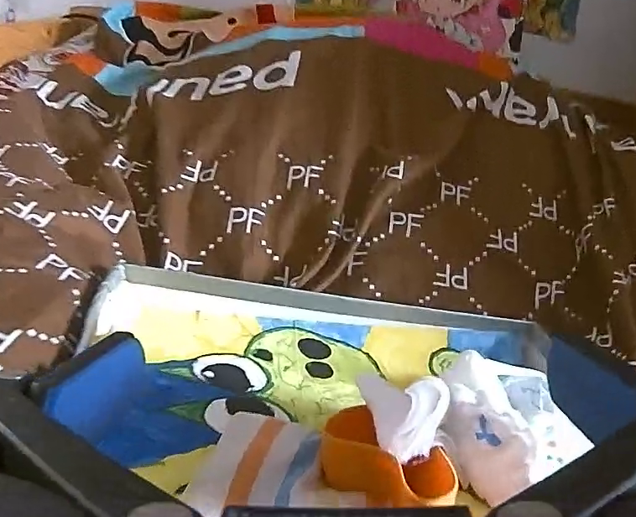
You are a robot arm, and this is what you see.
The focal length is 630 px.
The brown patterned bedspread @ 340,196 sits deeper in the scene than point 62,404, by 18.4 inches.
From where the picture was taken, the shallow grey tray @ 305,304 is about 19.1 inches away.
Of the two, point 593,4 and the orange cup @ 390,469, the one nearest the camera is the orange cup @ 390,469.
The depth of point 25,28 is 30.8 inches.
